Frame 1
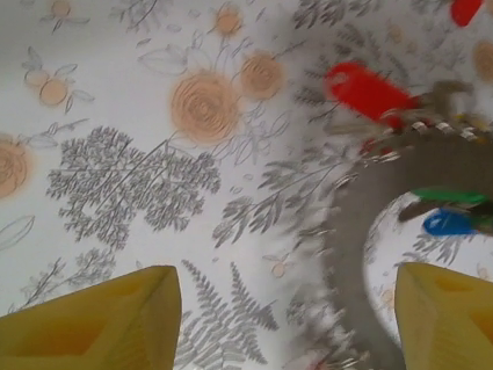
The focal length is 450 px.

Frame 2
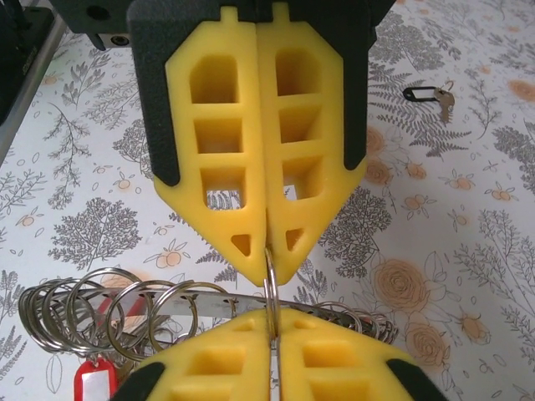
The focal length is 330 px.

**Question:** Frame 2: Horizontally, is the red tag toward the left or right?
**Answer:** left

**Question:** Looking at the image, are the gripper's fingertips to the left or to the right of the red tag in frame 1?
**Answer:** left

